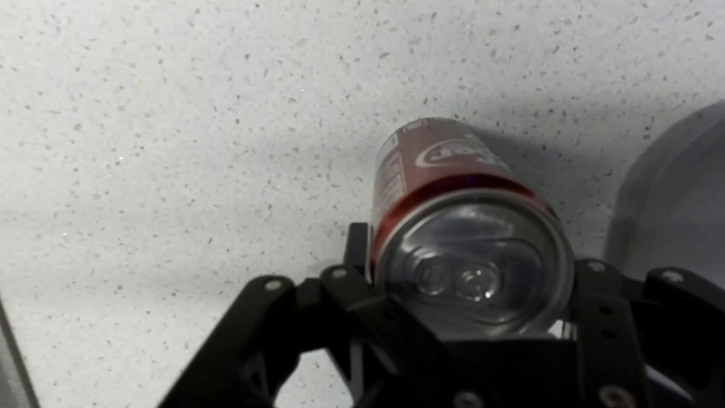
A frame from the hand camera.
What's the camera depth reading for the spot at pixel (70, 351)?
Around 257 mm.
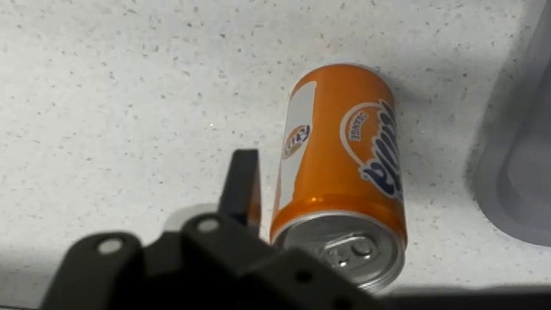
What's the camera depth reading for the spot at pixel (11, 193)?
Around 386 mm.
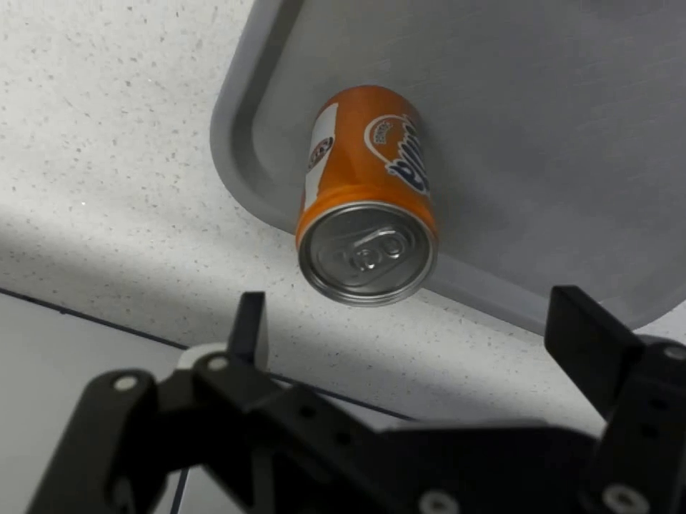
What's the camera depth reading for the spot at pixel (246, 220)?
Around 326 mm.
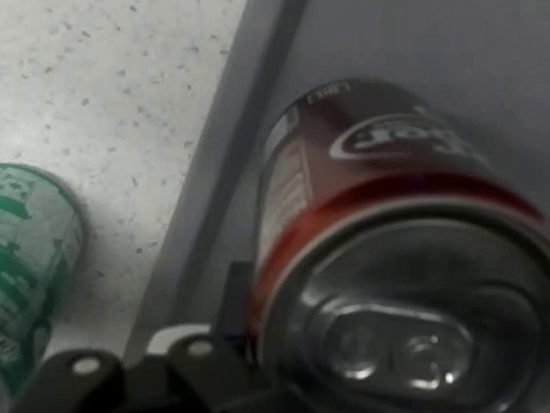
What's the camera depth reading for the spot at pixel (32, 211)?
Around 236 mm.
